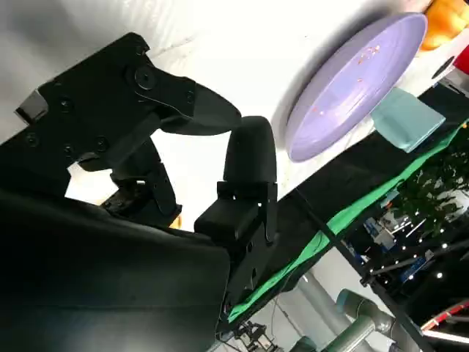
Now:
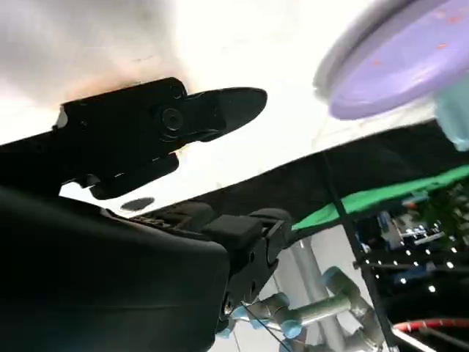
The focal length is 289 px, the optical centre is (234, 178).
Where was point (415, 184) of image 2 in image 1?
[385, 187]
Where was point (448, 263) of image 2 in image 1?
[443, 245]
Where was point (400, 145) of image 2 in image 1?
[358, 158]
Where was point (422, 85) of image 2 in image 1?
[357, 112]
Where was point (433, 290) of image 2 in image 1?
[440, 276]
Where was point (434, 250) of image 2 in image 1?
[424, 237]
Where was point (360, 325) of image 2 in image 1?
[392, 341]
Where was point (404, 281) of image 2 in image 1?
[411, 277]
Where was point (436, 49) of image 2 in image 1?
[357, 83]
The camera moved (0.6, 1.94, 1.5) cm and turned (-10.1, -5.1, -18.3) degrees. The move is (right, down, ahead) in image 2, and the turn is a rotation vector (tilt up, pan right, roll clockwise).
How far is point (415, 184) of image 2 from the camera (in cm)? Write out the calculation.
In image 1: (385, 187)
Lens distortion: small
Corrected for the turn = (385, 187) rotated by (10.1, 5.1, 18.3) degrees = (415, 189)
Parallax in y = 189 - 184 = 5 px, too small to triangulate
Estimated depth ≈ 90.5 cm
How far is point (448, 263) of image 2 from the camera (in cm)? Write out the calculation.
In image 1: (443, 245)
Lens distortion: small
Corrected for the turn = (443, 245) rotated by (10.1, 5.1, 18.3) degrees = (448, 263)
Parallax in x = 448 - 448 = 0 px, too small to triangulate
Estimated depth ≈ 432.2 cm
